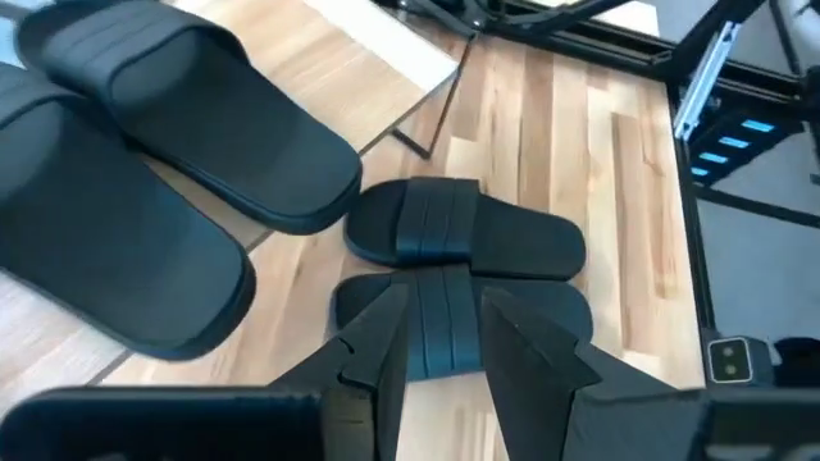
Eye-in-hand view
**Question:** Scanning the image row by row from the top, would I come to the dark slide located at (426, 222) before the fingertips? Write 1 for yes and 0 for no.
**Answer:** 1

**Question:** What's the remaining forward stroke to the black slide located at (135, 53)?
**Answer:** about 15.9 cm

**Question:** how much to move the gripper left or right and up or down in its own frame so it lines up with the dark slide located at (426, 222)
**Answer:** right: 0.1 cm, down: 7.2 cm

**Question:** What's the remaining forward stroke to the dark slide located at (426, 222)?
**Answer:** about 29.2 cm

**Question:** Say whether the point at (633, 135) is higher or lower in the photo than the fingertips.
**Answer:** higher

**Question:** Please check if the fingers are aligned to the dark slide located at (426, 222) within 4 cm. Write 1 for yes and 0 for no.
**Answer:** 0

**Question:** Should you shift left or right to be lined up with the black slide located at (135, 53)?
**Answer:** left

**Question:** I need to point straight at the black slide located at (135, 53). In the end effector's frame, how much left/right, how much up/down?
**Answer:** left: 17.0 cm, up: 7.3 cm

